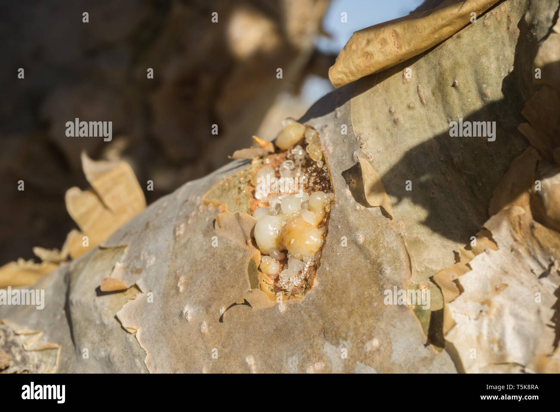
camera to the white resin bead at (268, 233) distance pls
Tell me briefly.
The white resin bead at (268, 233) sits about 133 mm away.
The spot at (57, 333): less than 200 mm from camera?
Yes
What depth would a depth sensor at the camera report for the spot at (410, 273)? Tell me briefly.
Looks like 118 mm.
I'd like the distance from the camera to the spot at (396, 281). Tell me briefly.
About 118 mm from the camera.
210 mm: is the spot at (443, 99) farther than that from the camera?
No
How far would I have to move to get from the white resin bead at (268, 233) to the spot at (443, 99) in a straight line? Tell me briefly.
Just about 54 mm.
